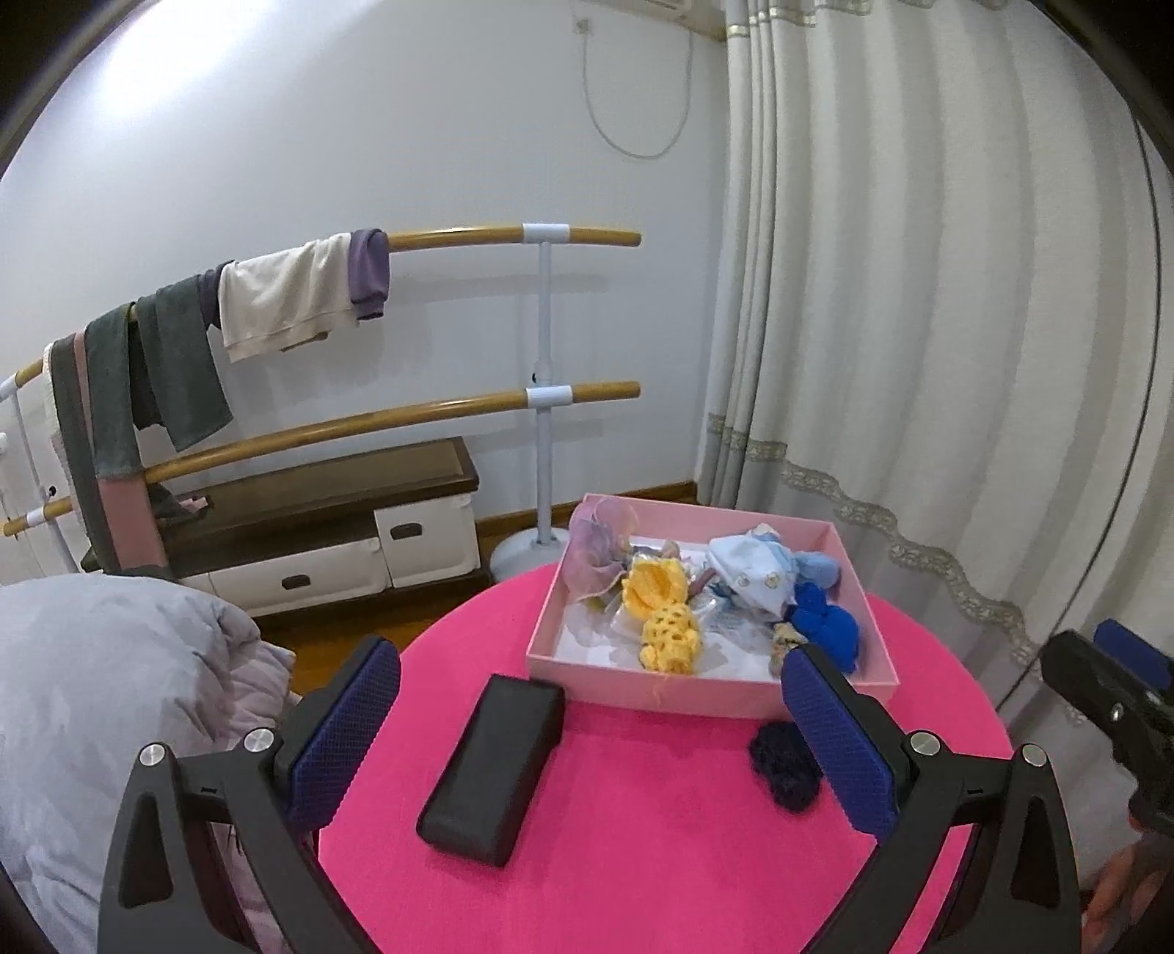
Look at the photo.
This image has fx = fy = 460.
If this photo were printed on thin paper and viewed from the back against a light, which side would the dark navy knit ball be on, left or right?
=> Left.
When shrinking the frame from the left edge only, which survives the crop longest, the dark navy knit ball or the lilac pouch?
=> The dark navy knit ball.
